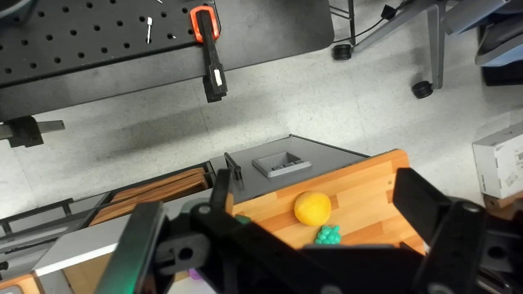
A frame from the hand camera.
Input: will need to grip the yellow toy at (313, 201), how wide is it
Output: My estimate is 2.7 inches.
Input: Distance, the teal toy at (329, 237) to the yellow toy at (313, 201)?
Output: Approximately 3.2 inches.
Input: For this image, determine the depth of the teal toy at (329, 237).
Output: Estimated at 22.6 inches.
